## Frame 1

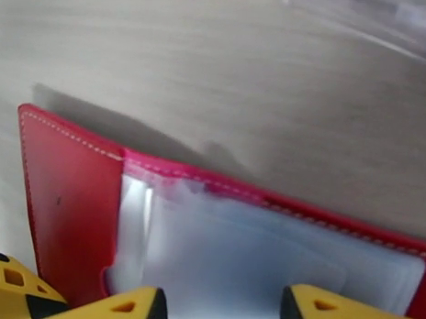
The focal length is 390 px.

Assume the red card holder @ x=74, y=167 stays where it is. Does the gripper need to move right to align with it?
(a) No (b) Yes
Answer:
(a)
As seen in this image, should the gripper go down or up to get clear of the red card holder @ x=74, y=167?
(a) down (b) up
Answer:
(a)
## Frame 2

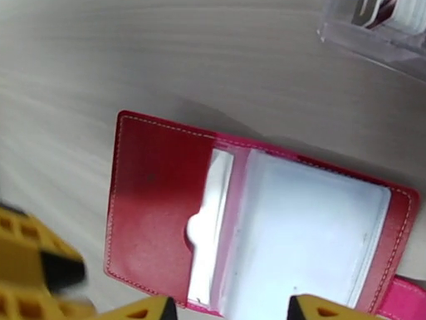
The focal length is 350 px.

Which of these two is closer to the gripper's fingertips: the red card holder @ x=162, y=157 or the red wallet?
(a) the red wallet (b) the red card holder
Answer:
(a)
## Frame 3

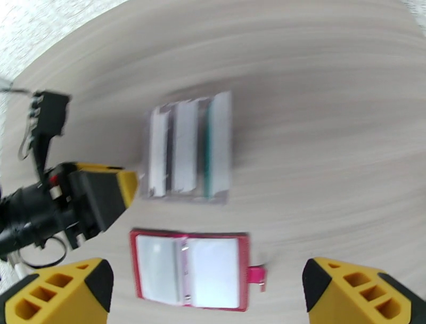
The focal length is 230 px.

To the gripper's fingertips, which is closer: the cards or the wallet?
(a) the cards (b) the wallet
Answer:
(a)
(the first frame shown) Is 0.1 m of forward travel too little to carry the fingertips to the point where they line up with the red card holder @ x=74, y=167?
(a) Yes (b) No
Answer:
(b)
